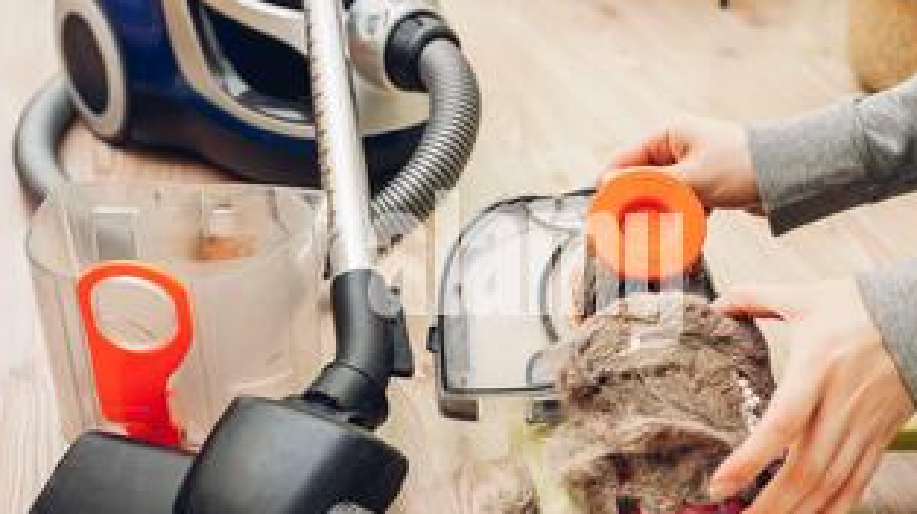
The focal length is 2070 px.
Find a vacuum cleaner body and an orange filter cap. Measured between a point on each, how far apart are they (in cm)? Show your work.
Vacuum cleaner body: at (223, 30), depth ≈ 167.5 cm
Orange filter cap: at (646, 226), depth ≈ 129.2 cm
Offset across the image ≈ 36.4 cm
Depth offset = 167.5 - 129.2 = 38.3 cm
Distance = √(offset across the image² + depth offset²) = √(36.4² + 38.3²) = 52.8 cm
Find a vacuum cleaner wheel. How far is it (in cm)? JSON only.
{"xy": [91, 62], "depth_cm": 175.3}
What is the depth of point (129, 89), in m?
1.730
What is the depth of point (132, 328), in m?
1.340
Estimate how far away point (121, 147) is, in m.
1.798
